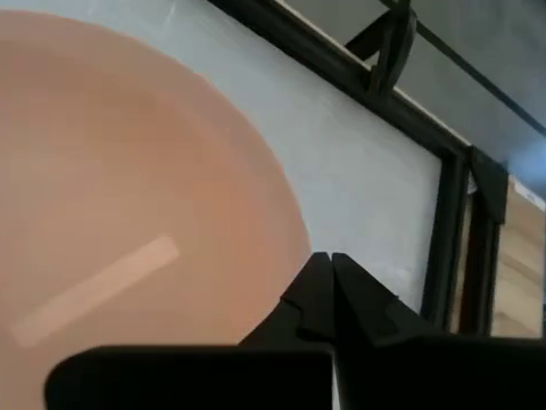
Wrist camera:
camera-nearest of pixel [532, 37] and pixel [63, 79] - Pixel [63, 79]
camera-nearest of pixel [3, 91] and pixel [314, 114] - Pixel [3, 91]
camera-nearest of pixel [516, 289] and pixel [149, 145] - Pixel [149, 145]
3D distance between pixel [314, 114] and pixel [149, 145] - 0.131 meters
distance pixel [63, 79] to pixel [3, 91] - 0.029 meters
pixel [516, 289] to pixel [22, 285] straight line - 0.382 meters
